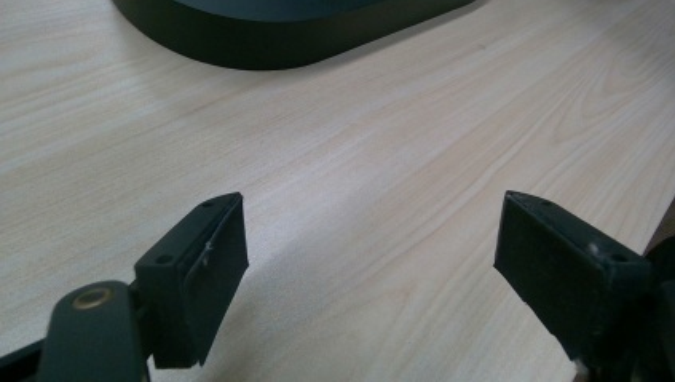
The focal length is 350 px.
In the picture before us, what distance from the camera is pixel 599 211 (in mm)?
189

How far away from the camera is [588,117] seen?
228 mm

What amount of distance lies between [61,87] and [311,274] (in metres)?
0.13

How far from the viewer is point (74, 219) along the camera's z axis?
125mm

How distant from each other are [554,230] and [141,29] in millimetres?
193

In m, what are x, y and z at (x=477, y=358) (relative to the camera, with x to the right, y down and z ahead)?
(0.056, 0.066, 0.136)

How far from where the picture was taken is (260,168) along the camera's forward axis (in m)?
0.15

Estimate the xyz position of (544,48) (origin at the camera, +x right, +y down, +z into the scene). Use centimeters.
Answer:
(15.5, -10.6, 25.6)

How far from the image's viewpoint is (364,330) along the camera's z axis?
13.2cm

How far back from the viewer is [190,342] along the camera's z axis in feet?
0.22

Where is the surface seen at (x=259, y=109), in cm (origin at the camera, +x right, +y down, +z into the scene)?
(-3.8, -3.9, 16.7)

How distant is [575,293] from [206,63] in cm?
17.4

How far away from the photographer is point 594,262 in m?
0.06

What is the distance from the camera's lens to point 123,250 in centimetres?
12.5

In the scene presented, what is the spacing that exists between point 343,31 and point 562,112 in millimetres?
153

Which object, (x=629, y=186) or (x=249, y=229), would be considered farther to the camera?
(x=629, y=186)

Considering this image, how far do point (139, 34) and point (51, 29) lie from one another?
0.119ft

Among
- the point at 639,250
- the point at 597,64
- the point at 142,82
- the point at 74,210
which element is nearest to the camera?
the point at 74,210

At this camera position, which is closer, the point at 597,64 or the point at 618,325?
the point at 618,325

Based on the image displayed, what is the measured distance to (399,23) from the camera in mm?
215

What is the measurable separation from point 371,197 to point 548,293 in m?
0.09

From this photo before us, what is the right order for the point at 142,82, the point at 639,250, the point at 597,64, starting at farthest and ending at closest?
1. the point at 597,64
2. the point at 639,250
3. the point at 142,82
